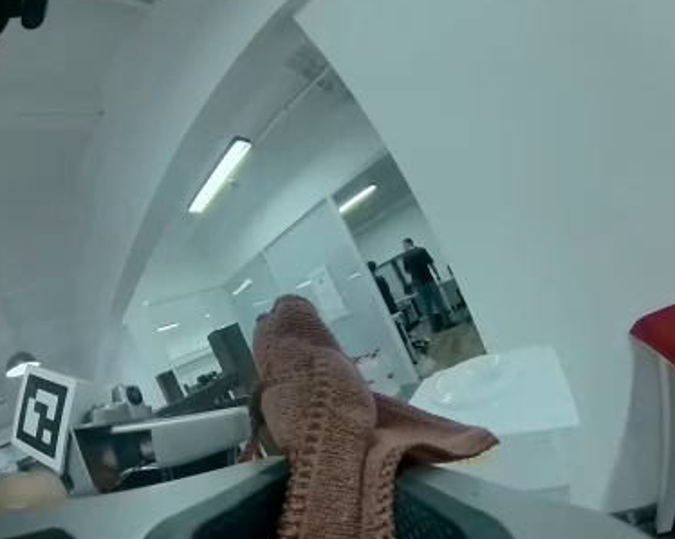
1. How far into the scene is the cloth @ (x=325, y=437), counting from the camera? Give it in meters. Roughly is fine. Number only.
0.07
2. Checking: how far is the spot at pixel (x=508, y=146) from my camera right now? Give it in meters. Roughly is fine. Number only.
0.61
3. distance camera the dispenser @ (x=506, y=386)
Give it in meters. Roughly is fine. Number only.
0.37
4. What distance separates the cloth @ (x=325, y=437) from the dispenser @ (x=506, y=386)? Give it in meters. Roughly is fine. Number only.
0.43
